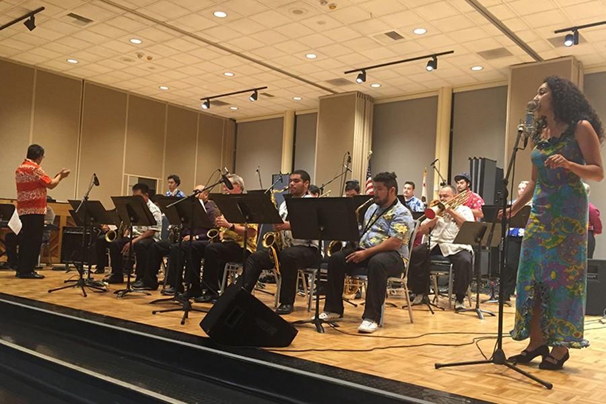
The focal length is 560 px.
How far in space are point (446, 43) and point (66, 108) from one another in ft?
25.0

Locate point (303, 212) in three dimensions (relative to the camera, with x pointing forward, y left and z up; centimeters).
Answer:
(403, 0, -8)

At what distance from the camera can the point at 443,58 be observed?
9367mm

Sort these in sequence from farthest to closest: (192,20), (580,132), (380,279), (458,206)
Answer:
(192,20) > (458,206) > (380,279) > (580,132)

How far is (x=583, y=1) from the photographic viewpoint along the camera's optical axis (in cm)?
695

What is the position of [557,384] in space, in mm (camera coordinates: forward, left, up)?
(2852, -1303, -937)

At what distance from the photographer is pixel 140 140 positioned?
502 inches

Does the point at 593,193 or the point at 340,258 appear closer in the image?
the point at 340,258

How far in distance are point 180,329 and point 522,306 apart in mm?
2260

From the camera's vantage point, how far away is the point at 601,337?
180 inches

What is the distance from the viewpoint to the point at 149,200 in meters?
6.78

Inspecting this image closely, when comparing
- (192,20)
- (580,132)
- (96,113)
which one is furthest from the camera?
(96,113)

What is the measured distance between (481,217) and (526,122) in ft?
12.7

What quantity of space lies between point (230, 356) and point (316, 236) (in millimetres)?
1199

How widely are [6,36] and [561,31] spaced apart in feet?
28.6

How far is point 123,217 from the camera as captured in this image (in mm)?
5527

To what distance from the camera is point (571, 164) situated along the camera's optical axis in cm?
292

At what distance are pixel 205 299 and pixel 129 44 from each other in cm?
568

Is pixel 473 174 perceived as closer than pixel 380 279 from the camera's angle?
No

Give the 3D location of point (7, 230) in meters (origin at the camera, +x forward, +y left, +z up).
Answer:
(8.89, 4.72, -0.46)

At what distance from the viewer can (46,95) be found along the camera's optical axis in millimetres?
11086

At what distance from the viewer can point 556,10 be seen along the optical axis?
23.8ft

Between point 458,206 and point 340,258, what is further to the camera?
point 458,206
